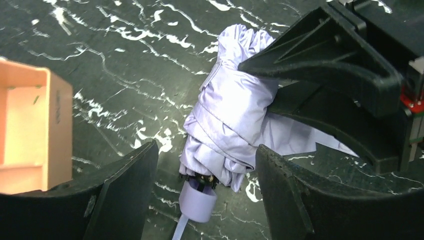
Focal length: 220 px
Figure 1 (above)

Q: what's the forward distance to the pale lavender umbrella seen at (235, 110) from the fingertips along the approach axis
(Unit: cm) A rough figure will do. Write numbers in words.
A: four centimetres
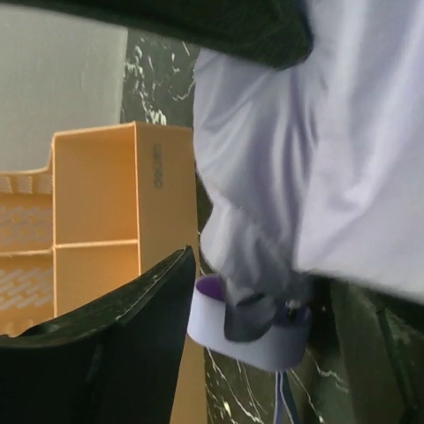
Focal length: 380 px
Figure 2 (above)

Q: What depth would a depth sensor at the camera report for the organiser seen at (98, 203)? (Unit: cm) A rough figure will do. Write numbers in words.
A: thirty centimetres
